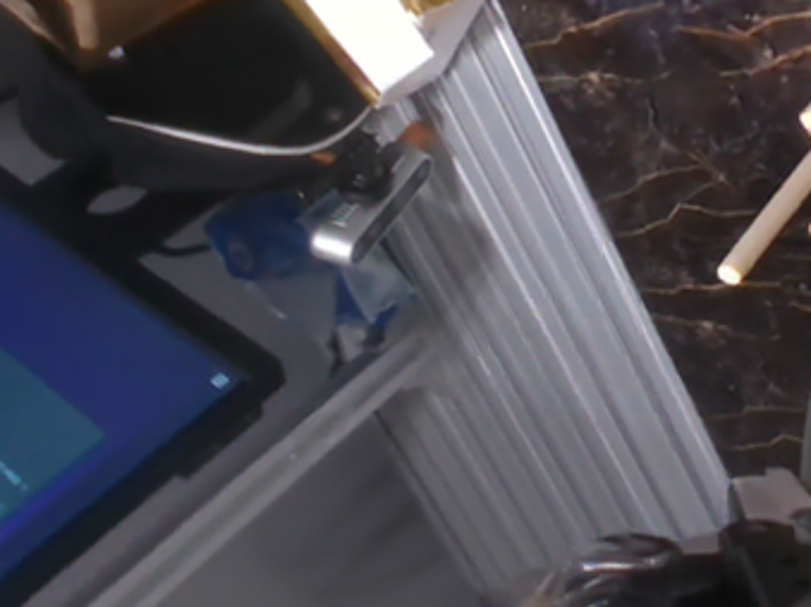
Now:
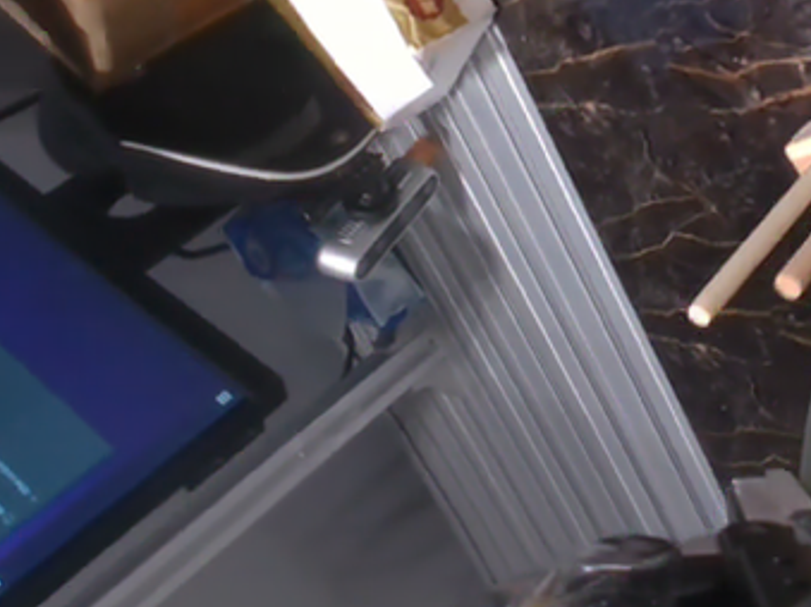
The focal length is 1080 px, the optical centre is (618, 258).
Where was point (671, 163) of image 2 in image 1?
[677, 131]
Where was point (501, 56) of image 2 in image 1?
[499, 30]
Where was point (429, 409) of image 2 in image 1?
[418, 412]
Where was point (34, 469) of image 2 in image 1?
[24, 458]
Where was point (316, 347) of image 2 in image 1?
[304, 347]
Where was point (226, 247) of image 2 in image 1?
[207, 247]
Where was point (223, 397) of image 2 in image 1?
[219, 381]
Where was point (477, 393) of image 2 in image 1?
[469, 390]
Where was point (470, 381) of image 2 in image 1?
[462, 378]
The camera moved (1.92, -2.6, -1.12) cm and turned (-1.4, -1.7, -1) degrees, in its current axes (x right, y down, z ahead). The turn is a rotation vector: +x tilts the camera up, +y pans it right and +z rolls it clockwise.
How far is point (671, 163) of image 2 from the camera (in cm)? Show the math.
In image 1: (677, 131)
Lens distortion: small
With the camera's turn undone = (677, 131) rotated by (1.4, 1.7, 1) degrees = (712, 105)
Shift in y = 105 - 163 = -58 px
Pixels from centre = 105 - 258 = -153 px
Depth = (focal length · move down - pixels from centre · move ahead) / shift = (1080 · (-2.6) - (-153) · (-1.12)) / (-58) = (-2808 - 171.36) / (-58) = -2979.36 / (-58) = 51.4 cm
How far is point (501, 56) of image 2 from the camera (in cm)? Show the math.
In image 1: (499, 30)
Lens distortion: small
With the camera's turn undone = (499, 30) rotated by (1.4, 1.7, 1) degrees = (535, 1)
Shift in y = 1 - 56 = -55 px
Pixels from centre = 1 - 258 = -257 px
Depth = (focal length · move down - pixels from centre · move ahead) / shift = (1080 · (-2.6) - (-257) · (-1.12)) / (-55) = (-2808 - 287.84) / (-55) = -3095.84 / (-55) = 56.3 cm
